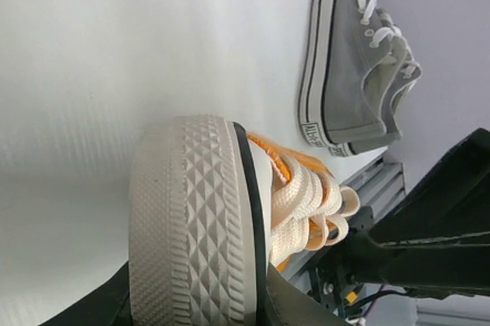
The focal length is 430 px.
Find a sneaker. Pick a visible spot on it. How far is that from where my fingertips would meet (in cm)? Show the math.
Where the fingertips would meet: pixel (200, 257), depth: about 14.9 cm
Sneaker: pixel (350, 67), depth: about 44.1 cm
Forward = object depth - fingertip depth = 44.1 - 14.9 = 29.2 cm
Right of the fingertips: about 15.6 cm
Down from the fingertips: about -15.7 cm
Distance = sqrt(forward^2 + right^2 + down^2) = sqrt(29.2^2 + 15.6^2 + (-15.7)^2) = 36.6 cm
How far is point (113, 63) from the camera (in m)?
0.253
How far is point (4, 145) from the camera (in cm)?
20.1
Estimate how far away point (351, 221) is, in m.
0.541
